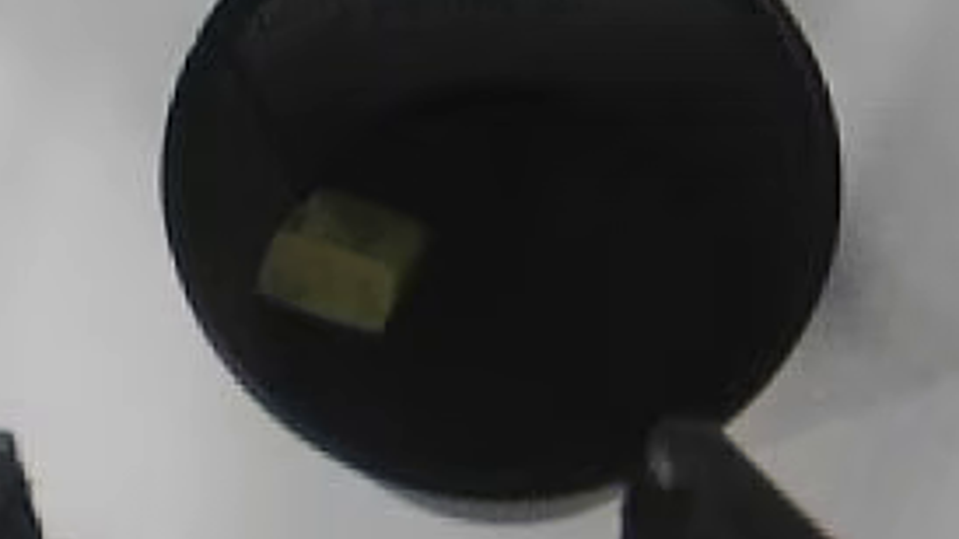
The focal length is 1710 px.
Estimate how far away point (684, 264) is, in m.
0.298
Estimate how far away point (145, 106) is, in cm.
32.5
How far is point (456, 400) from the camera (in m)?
0.296
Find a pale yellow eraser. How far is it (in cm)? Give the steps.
Location: (344, 264)
Opposite edges: (279, 231), (400, 287)
Size in pixels = √((400 − 279)² + (287 − 231)²) = 133 px
Physical size ≈ 2.2 cm
Distance = focal length × physical size ÷ size in pixels = 1710 × 2.2 ÷ 133 = 28.3 cm
